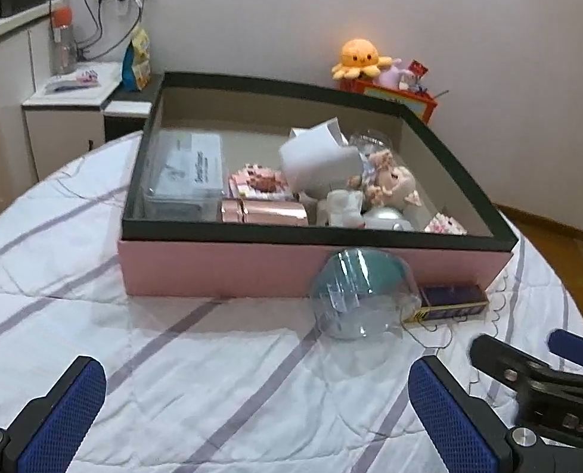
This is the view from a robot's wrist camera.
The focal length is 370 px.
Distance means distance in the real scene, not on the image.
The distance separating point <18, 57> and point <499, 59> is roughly 183 cm.
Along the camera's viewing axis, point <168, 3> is 109 cm out.
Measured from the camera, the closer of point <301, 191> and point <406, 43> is point <301, 191>.
